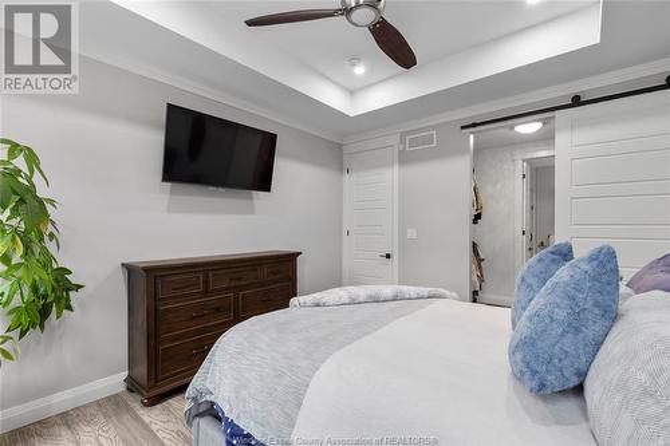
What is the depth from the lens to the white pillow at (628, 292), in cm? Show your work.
Opposite edges: (621, 281), (621, 306)
Actual span across the line of sight ≈ 9.9 cm
Span in the image = 306 - 281 = 25 px
Focal length ≈ 320 px
Distance from the camera = focal length × actual span / span in the image = 320 × 9.9 / 25 = 126.7 cm
